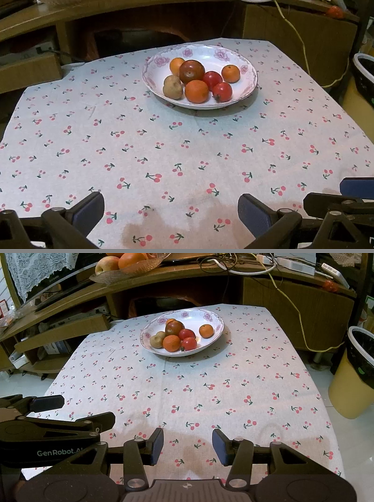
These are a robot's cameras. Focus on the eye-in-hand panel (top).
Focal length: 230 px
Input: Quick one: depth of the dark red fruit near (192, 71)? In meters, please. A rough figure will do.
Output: I'd estimate 0.34 meters.
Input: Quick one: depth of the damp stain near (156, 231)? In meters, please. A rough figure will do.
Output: I'd estimate 0.22 meters.
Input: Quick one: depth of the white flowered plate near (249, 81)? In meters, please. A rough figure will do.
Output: I'd estimate 0.35 meters.
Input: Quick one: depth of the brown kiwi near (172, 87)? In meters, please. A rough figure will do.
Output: I'd estimate 0.33 meters.
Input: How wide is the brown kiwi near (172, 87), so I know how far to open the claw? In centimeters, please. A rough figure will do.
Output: Just about 3 centimeters.
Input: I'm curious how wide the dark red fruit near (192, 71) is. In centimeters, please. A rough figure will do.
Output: 4 centimeters or so.
